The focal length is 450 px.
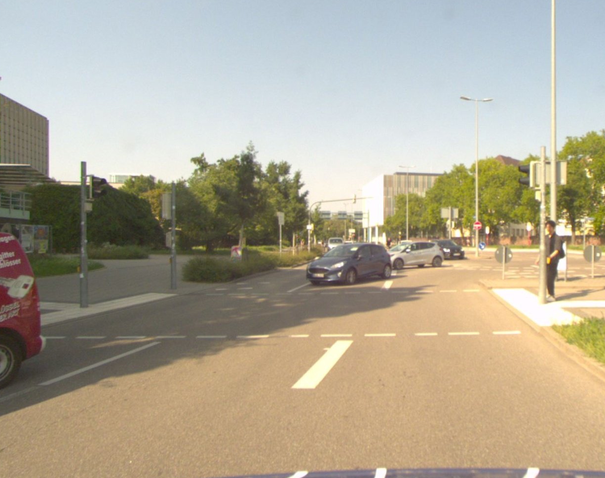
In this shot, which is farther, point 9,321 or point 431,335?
point 431,335

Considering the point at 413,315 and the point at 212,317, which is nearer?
the point at 413,315

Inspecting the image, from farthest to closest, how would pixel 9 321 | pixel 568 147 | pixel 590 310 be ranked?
1. pixel 568 147
2. pixel 590 310
3. pixel 9 321

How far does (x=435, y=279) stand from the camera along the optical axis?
16.9m

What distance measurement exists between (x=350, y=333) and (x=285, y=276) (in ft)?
43.2

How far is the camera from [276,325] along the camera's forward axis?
30.5 feet

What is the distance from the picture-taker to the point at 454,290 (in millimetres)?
13375

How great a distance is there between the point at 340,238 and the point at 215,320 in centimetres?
4090

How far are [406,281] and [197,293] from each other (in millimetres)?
7474

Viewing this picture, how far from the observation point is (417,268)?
23.8 m

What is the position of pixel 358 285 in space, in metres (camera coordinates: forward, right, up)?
(16.12, 2.17, -1.69)

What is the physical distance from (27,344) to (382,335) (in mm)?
4928

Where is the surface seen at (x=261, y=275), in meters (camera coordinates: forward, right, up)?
(21.26, -1.60, -1.68)

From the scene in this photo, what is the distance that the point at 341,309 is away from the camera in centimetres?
1095

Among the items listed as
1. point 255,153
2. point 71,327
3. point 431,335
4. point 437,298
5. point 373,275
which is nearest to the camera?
point 431,335

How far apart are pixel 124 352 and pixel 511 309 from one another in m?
7.64

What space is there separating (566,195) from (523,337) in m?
52.9

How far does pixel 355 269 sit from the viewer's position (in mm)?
15707

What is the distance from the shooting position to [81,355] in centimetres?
765

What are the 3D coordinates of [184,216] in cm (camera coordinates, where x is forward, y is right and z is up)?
(3940, -912, 181)

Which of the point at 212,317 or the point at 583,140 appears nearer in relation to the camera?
the point at 212,317

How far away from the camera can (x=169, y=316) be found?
11121 millimetres

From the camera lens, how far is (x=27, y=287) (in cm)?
607
